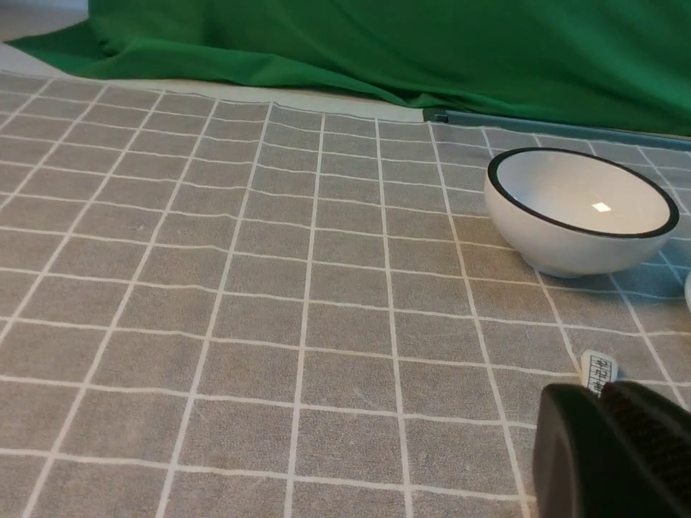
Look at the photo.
Find the distance between the surface at (447, 406) and the surface at (119, 299). Answer in a sentence. Answer: That's roughly 18.1 cm.
Distance of the surface at (240, 261) relative to the surface at (530, 355)? Tell me briefly. Answer: Estimated: 17.4 cm.
Range to the surface at (291, 380)? Answer in a sentence. Answer: The camera is 31.3 cm from the surface at (291, 380).
